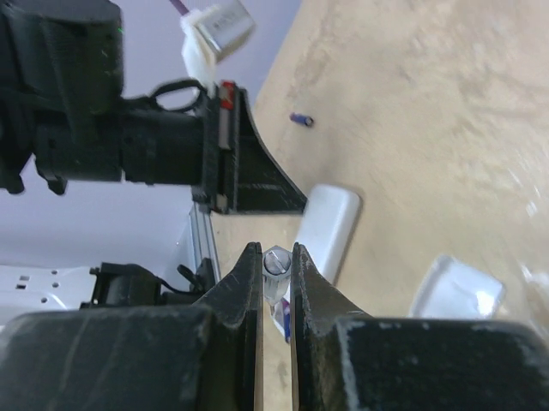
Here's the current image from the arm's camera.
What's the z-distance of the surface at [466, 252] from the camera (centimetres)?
18.1 centimetres

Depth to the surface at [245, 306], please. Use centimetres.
8.2 centimetres

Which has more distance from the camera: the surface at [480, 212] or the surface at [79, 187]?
The surface at [79, 187]

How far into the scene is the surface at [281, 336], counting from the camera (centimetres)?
31.1 centimetres

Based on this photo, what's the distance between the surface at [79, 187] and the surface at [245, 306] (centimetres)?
63.6 centimetres

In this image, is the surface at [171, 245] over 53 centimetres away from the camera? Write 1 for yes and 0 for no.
1

